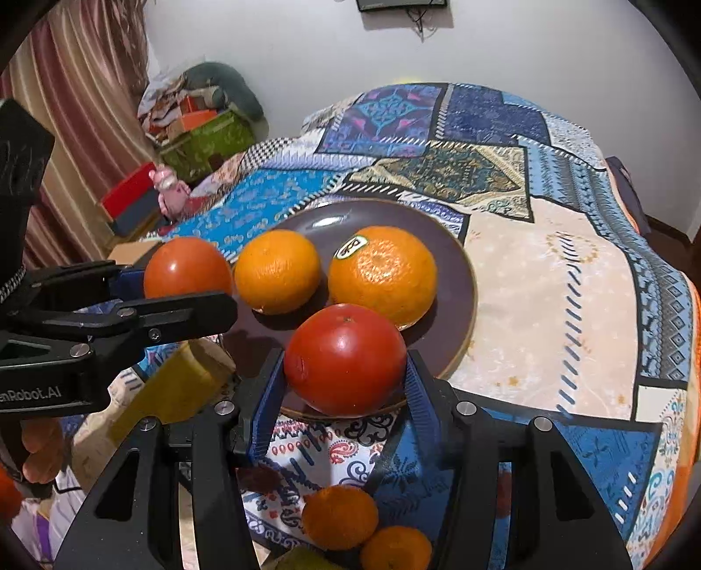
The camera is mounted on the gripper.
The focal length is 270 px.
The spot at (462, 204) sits 11.2 inches from the camera.
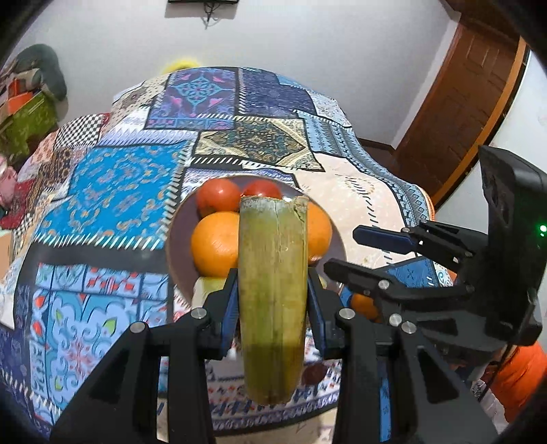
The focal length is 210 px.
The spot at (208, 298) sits 3.5 inches from the camera.
